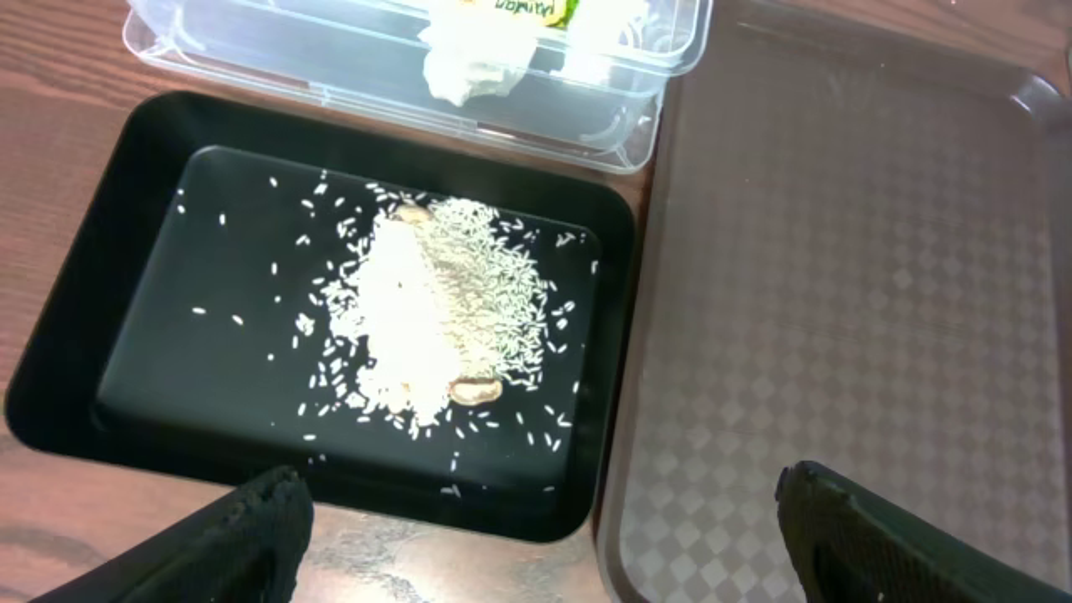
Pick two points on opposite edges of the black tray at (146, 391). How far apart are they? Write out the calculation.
Real size ~ 27.5 cm
Opposite edges: (67, 261), (618, 376)
Apparent size = sqrt((618 - 67)**2 + (376 - 261)**2) = 563 px
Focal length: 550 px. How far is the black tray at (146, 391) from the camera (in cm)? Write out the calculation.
Distance from the camera = focal length * real size / apparent size = 550 * 27.5 / 563 = 26.9 cm
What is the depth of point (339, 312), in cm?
30.4
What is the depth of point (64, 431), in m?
0.259
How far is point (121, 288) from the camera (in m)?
0.286
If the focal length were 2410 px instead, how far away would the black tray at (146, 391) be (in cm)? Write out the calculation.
Distance from the camera = focal length * real size / apparent size = 2410 * 27.5 / 563 = 117.7 cm
